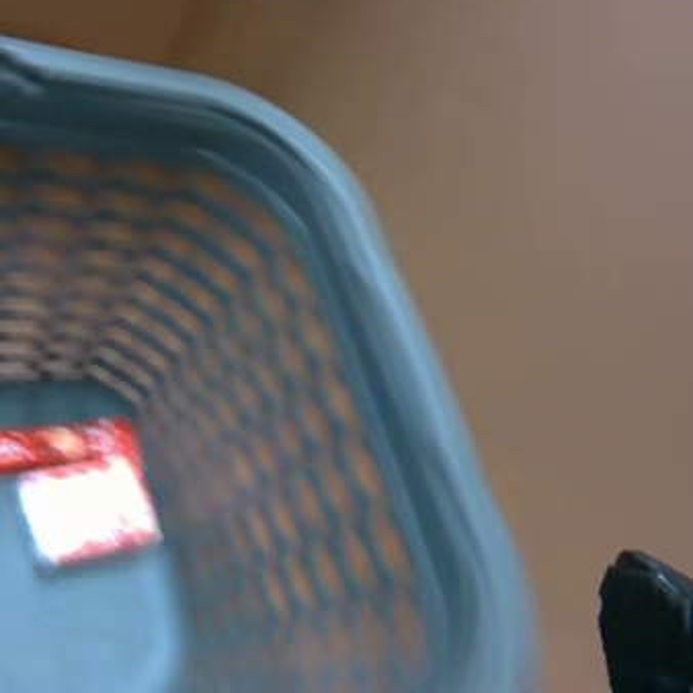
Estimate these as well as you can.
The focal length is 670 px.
Along where the gripper points, the separation between its tips and the red-and-white packet at (87, 503) is twenty-eight centimetres.
In this image, the red-and-white packet at (87, 503) sits on the gripper's left.
